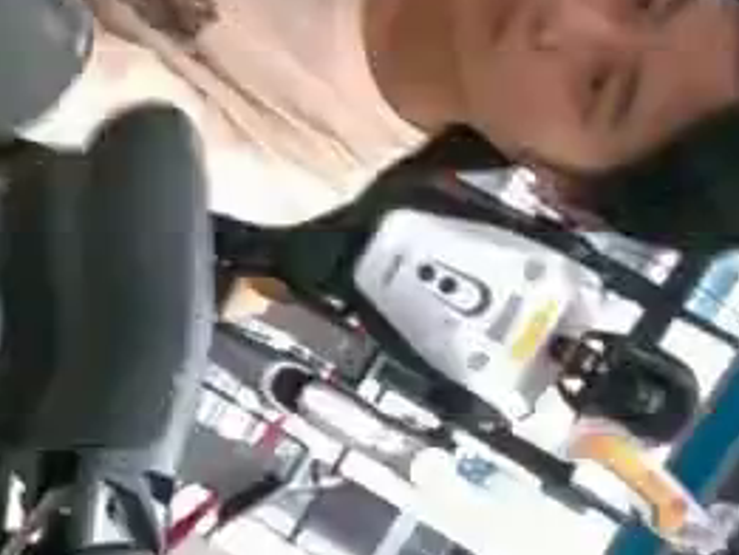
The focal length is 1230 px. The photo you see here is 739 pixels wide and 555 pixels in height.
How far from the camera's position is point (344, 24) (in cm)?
95.9

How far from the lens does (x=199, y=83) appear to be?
971 mm

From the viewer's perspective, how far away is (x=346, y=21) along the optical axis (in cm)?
96.0

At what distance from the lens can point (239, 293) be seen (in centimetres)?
251.3

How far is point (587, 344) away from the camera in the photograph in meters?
2.320

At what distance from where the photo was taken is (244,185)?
1.018m

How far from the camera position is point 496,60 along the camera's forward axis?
886mm

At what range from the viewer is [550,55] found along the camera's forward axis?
0.861 meters

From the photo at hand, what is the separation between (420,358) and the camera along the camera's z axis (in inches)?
89.87
